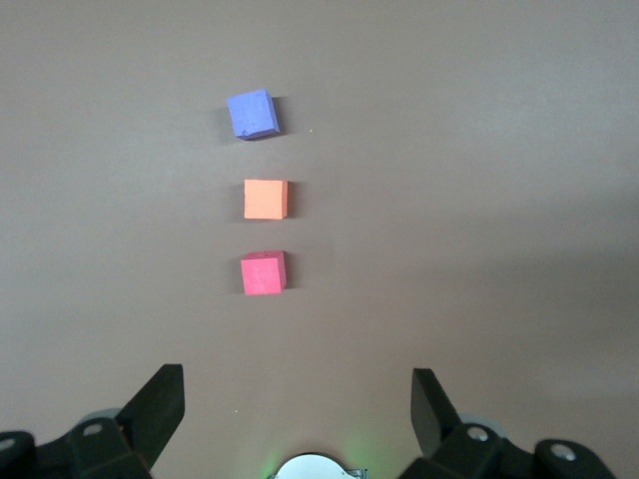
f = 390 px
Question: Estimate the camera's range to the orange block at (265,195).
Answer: It's roughly 59.6 cm from the lens.

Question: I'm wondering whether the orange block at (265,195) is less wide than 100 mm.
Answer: yep

